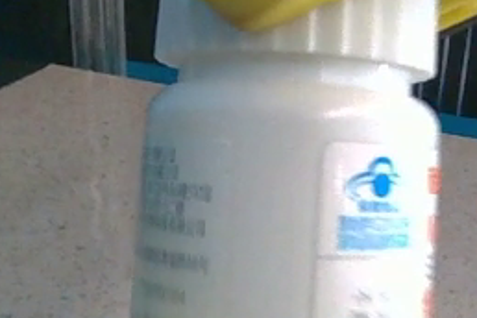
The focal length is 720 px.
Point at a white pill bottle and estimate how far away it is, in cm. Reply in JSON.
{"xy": [289, 293], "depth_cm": 9.0}
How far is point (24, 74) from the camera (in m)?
0.66
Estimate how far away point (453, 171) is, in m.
0.53
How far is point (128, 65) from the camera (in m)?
0.74
